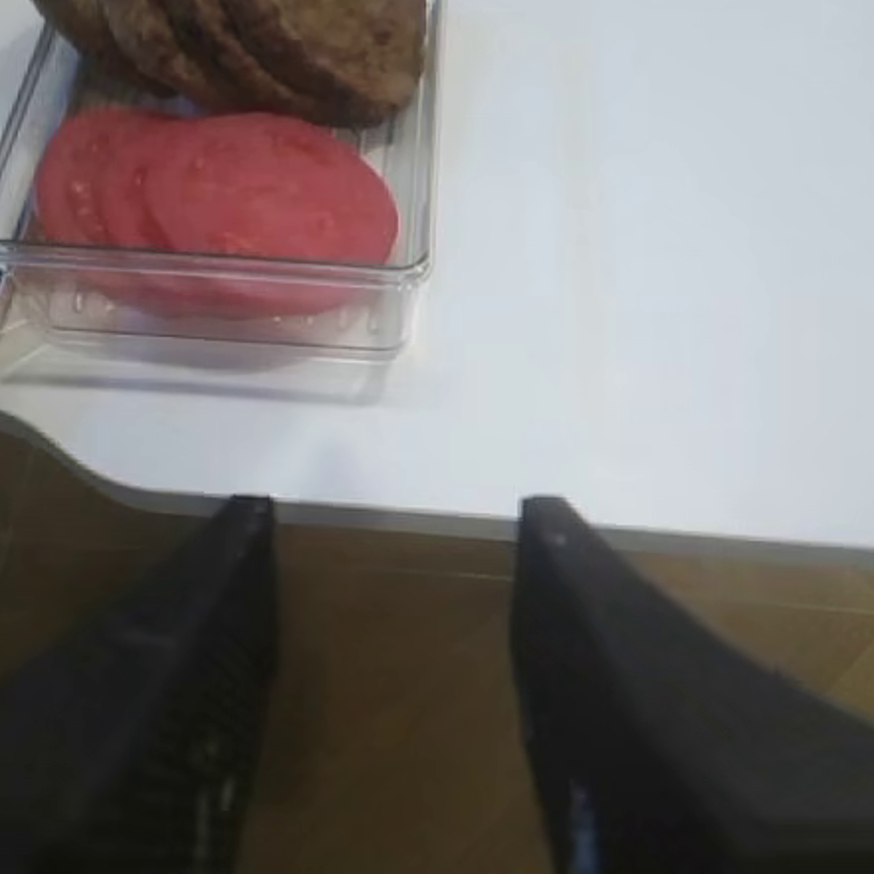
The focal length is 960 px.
**Work out how the tool tip must move in its own frame to touch the red round slice @ (246, 185).**
Left by 4.8cm; up by 1.5cm; forward by 21.3cm

